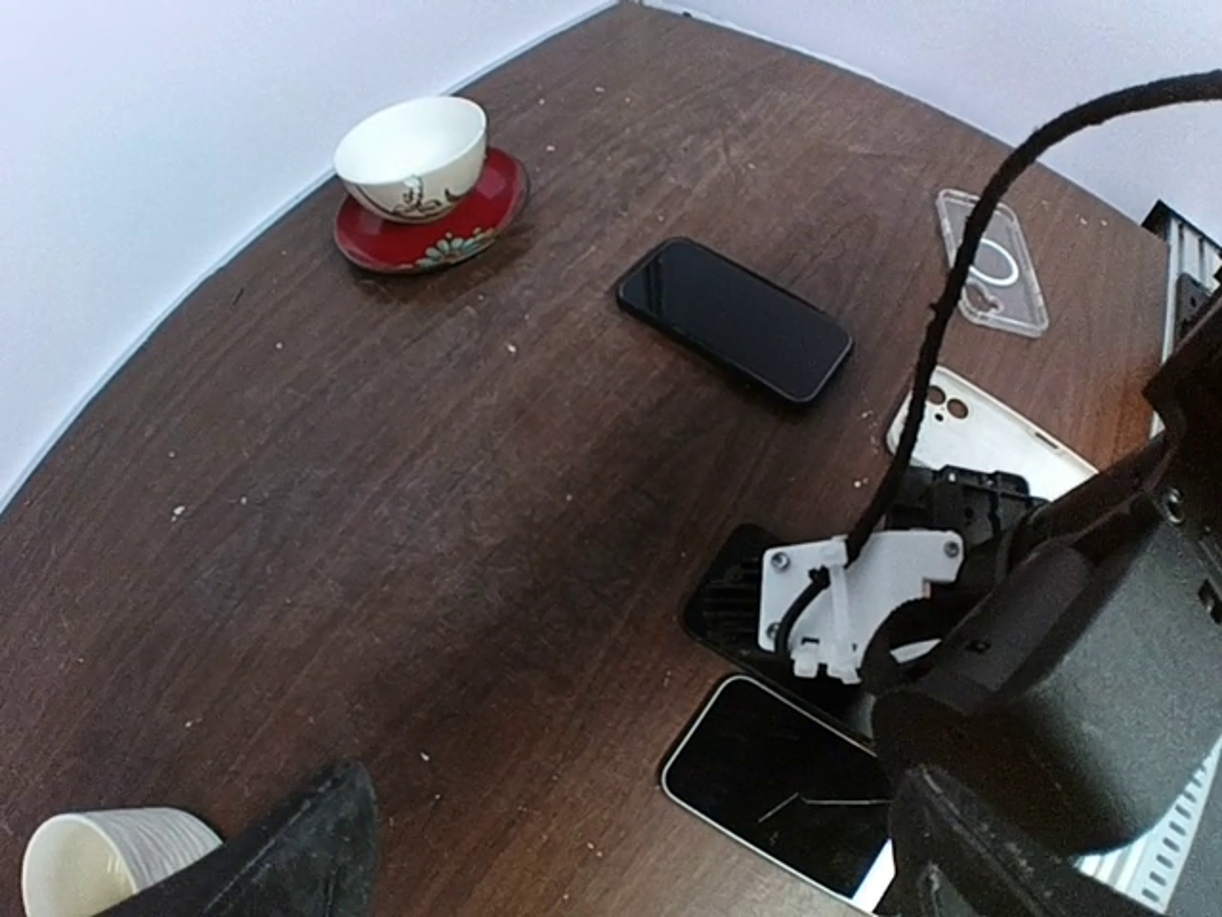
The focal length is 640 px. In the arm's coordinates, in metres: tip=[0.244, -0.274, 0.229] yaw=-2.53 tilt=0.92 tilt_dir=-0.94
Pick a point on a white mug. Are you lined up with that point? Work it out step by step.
White mug: at (138, 851)
Going straight down, the gripper lands at: (645, 804)
Gap right in the image ~ -0.228 m
Gap up in the image ~ -0.052 m
Image right, in the arm's axes = (cos(yaw), sin(yaw)) = (cos(-2.53), sin(-2.53)) = (-0.819, -0.574)
Image up, in the arm's axes = (-sin(yaw), cos(yaw)) = (0.574, -0.819)
Move = gap right * image right + gap up * image up = -0.228 * (-0.819, -0.574) + (-0.052) * (0.574, -0.819) = (0.157, 0.173) m
New position = tip + move = (0.244, -0.274) + (0.157, 0.173) = (0.401, -0.101) m
Length of the move = sqrt(0.157**2 + 0.173**2) = 0.234 m
Lined up (within 0.02 m)? 0.234 >= 0.02, so no
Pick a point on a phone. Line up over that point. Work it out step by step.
Phone: at (690, 291)
Going straight down, the gripper lands at: (645, 804)
Gap right in the image ~ 0.031 m
Gap up in the image ~ 0.308 m
Image right, in the arm's axes = (cos(yaw), sin(yaw)) = (cos(-2.53), sin(-2.53)) = (-0.819, -0.574)
Image up, in the arm's axes = (-sin(yaw), cos(yaw)) = (0.574, -0.819)
Move = gap right * image right + gap up * image up = 0.031 * (-0.819, -0.574) + 0.308 * (0.574, -0.819) = (0.151, -0.270) m
New position = tip + move = (0.244, -0.274) + (0.151, -0.270) = (0.395, -0.544) m
Length of the move = sqrt(0.151**2 + (-0.270)**2) = 0.309 m
Lined up to begin with (within 0.02 m)? 0.309 >= 0.02, so no
